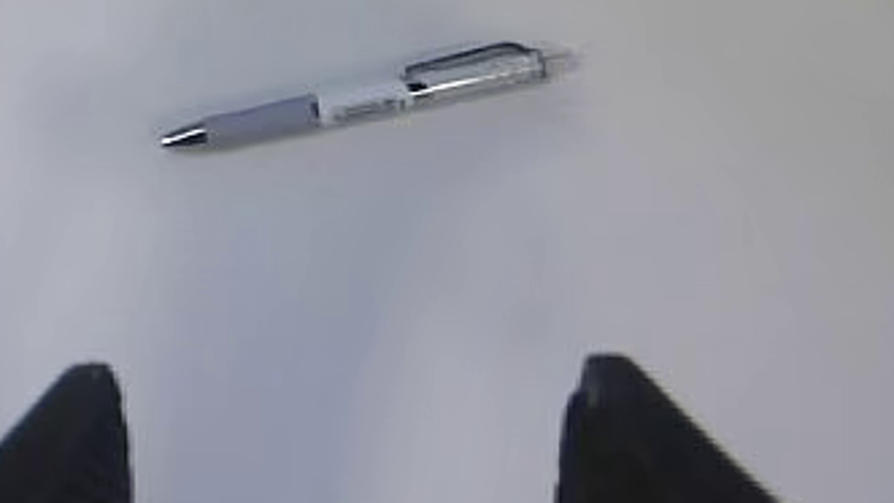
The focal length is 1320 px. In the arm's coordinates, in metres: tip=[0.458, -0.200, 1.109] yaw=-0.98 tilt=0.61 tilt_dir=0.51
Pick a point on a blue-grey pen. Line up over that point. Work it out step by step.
Blue-grey pen: at (371, 96)
Going straight down, the gripper lands at: (266, 377)
Offset right in the picture ~ 0.036 m
Offset up in the picture ~ 0.096 m
Picture right, in the arm's axes = (cos(yaw), sin(yaw)) = (cos(-0.98), sin(-0.98)) = (0.557, -0.830)
Picture up, in the arm's axes = (-sin(yaw), cos(yaw)) = (0.830, 0.557)
Move = offset right * picture right + offset up * picture up = 0.036 * (0.557, -0.830) + 0.096 * (0.830, 0.557) = (0.100, 0.024) m
Target = tip + move = (0.458, -0.200) + (0.100, 0.024) = (0.558, -0.176) m
Length of the move = sqrt(0.100**2 + 0.024**2) = 0.103 m
Lined up already (within 0.02 m)? 0.103 >= 0.02, so no
